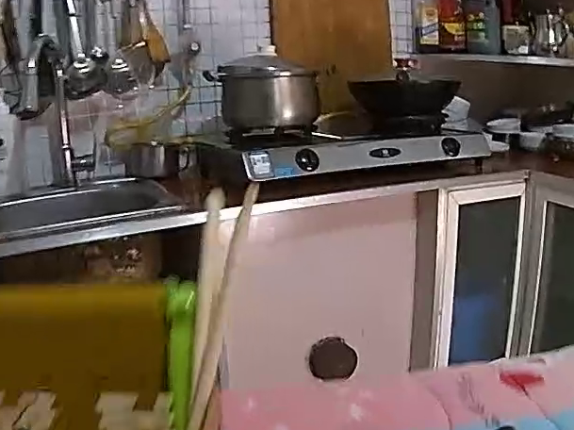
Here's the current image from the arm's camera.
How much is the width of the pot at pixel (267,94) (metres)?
The pot at pixel (267,94): about 0.24 metres.
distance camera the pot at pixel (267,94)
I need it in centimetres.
Close to 130 centimetres.
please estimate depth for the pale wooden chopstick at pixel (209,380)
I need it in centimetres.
Around 24 centimetres.
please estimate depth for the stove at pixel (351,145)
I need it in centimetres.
I'd say 130 centimetres.
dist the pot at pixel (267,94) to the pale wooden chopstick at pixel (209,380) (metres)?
Approximately 1.15 metres.
